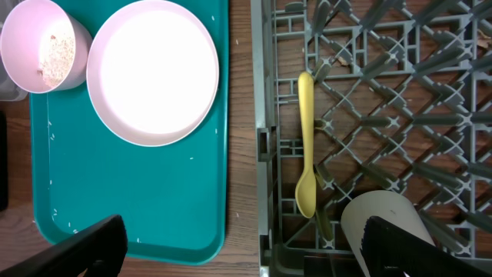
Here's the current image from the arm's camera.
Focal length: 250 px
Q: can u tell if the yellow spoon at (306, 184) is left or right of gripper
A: The answer is right.
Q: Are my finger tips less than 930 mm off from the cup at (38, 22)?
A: yes
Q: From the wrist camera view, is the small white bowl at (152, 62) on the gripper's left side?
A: yes
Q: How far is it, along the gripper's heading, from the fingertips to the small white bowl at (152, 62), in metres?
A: Approx. 0.274 m.
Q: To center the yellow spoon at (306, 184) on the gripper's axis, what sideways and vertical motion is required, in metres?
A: Go 0.067 m to the right and 0.087 m down.
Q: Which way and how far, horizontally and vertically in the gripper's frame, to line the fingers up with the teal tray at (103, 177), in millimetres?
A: To line the gripper up with the teal tray at (103, 177) in its own frame, it should move 209 mm to the left and 135 mm down.
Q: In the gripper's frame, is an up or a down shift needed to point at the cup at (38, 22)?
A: In the gripper's own frame, pointing straight at the cup at (38, 22) requires the gripper to move up.
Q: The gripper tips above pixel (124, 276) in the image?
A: Yes.
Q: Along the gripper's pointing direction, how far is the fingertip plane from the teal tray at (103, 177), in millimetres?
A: 235 mm ahead.
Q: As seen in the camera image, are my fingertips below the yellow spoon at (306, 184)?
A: Yes.
